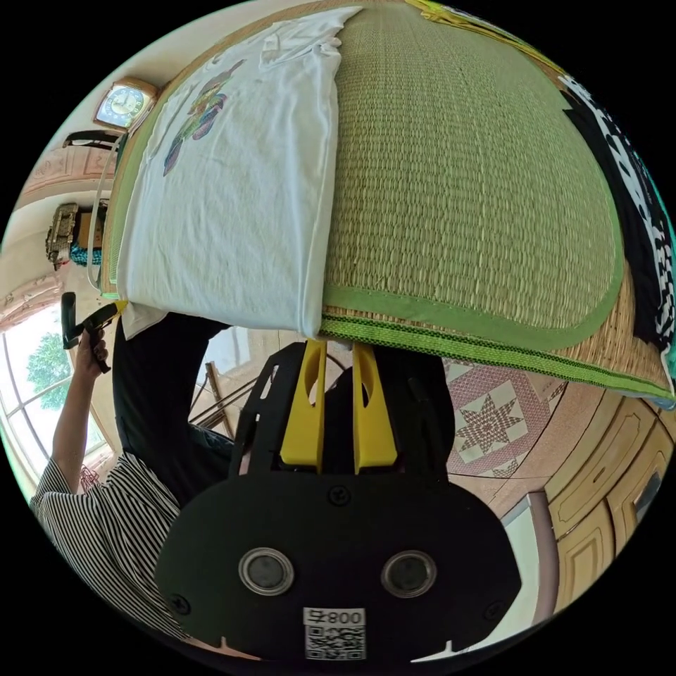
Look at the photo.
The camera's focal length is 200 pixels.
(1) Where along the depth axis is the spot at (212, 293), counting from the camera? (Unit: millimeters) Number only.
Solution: 155
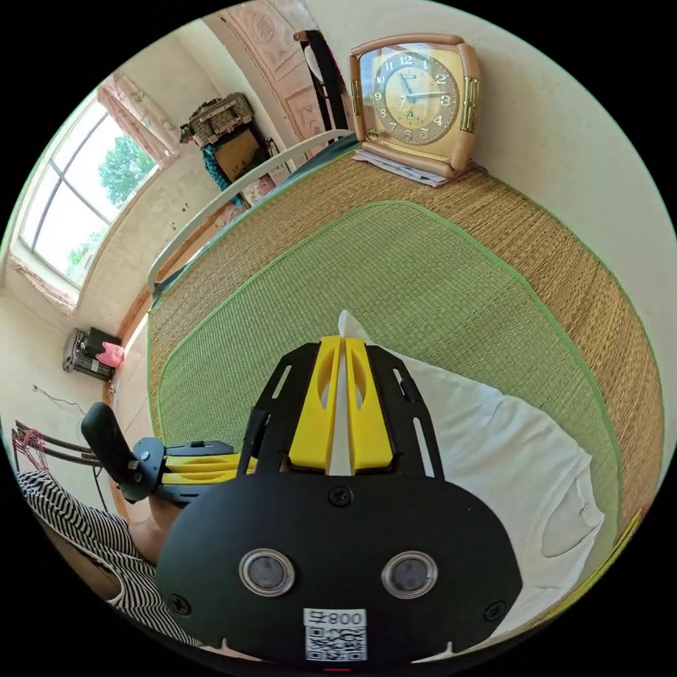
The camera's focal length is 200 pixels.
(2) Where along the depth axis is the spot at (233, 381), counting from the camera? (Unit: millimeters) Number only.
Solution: 276
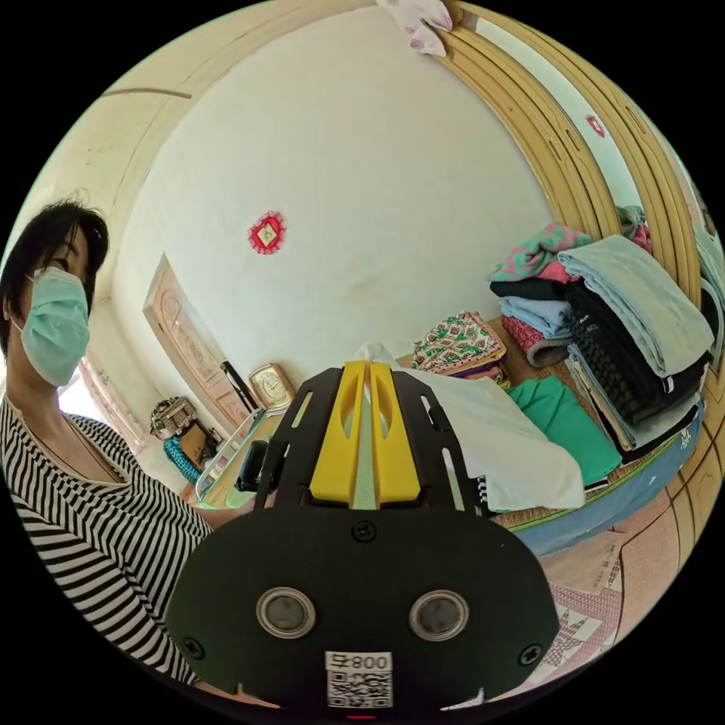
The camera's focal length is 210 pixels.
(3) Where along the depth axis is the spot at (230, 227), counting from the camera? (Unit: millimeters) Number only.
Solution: 1018
